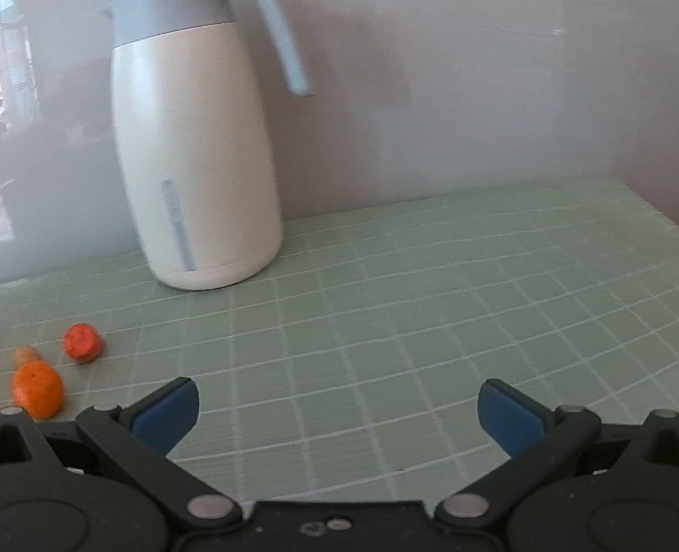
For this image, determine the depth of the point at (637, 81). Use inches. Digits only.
17.8
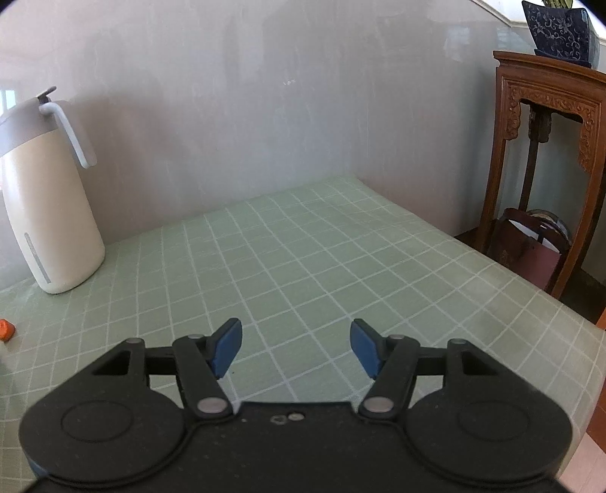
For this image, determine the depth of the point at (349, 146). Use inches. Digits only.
20.3
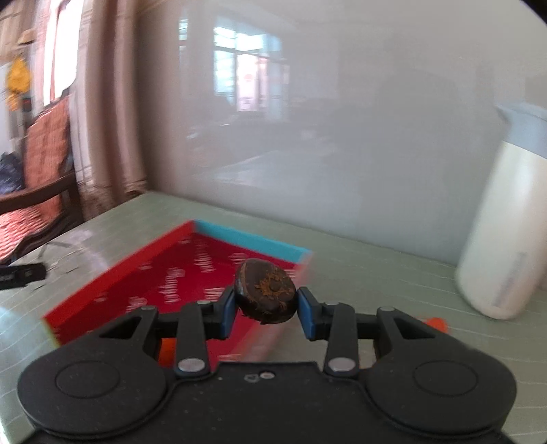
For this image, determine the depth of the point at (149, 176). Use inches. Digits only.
26.4
